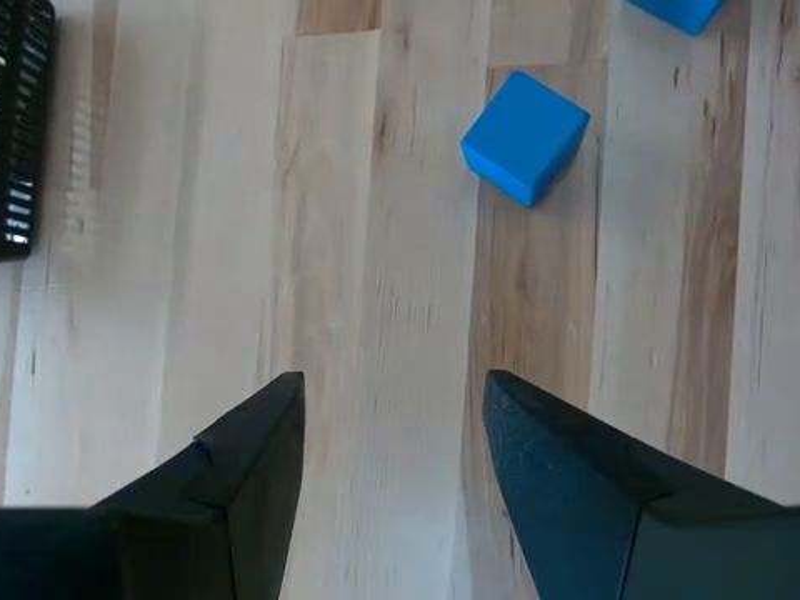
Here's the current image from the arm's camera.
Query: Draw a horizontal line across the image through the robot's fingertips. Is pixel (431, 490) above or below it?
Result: In the image, pixel (431, 490) is below the robot's fingertips.
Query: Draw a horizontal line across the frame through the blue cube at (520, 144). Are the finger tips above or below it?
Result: The finger tips appear below the blue cube at (520, 144) in the frame.
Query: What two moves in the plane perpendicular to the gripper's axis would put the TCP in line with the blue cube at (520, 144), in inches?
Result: It's 1.8 in to the right and 1.8 in up in the gripper's frame.
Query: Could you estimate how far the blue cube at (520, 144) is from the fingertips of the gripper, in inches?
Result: About 4.2 in from the blue cube at (520, 144).
